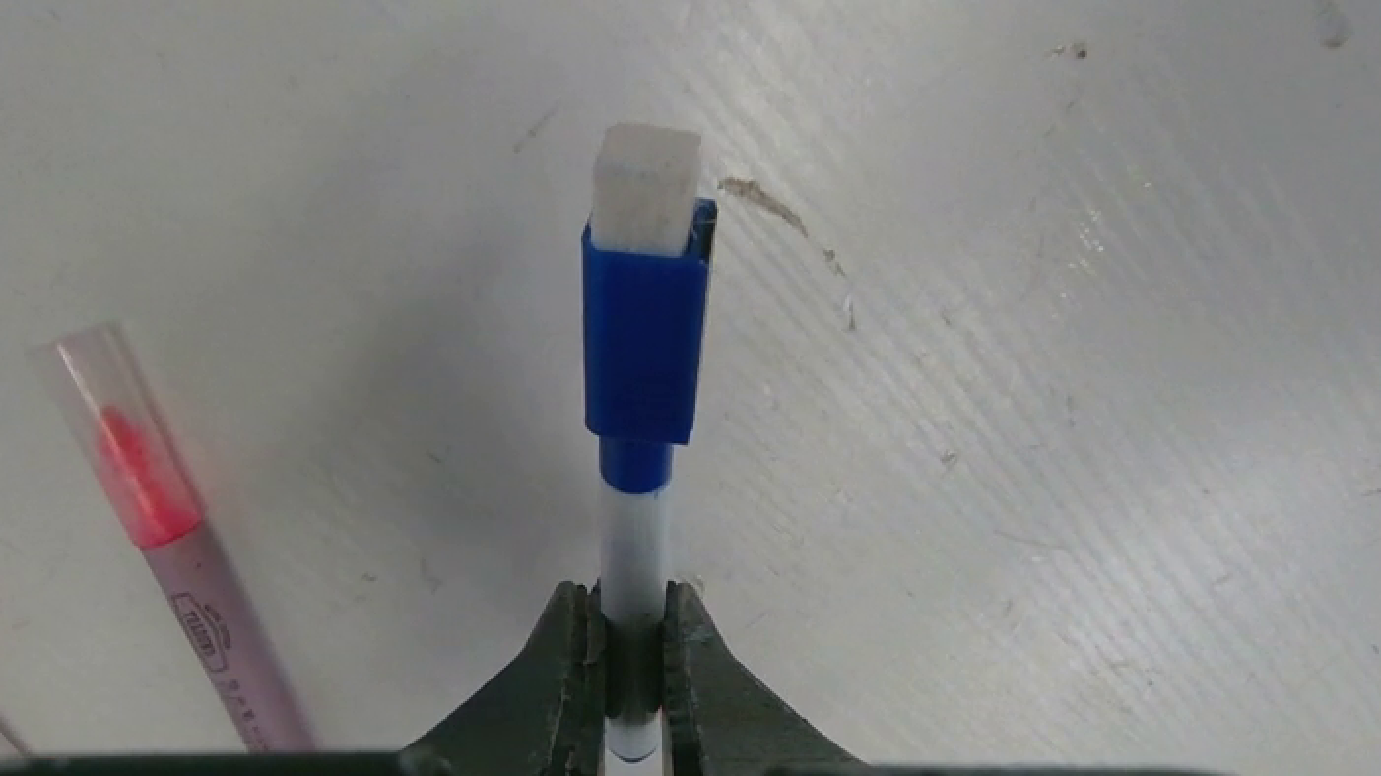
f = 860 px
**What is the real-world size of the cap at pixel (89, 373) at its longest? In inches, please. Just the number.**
1.6

